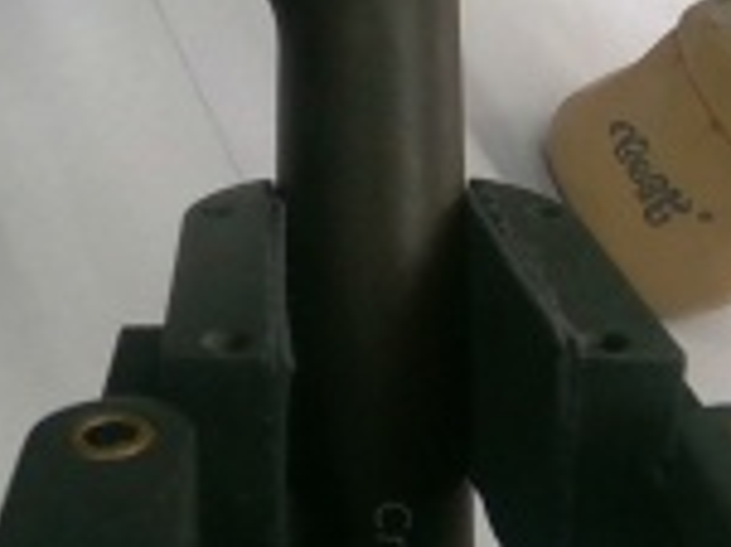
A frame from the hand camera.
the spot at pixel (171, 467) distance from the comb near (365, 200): 30 millimeters
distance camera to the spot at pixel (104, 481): 63 millimeters
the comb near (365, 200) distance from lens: 85 millimeters
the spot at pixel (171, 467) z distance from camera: 63 millimeters
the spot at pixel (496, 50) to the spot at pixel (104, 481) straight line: 319 millimeters
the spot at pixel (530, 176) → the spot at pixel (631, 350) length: 267 millimeters
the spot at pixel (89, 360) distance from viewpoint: 226 millimeters
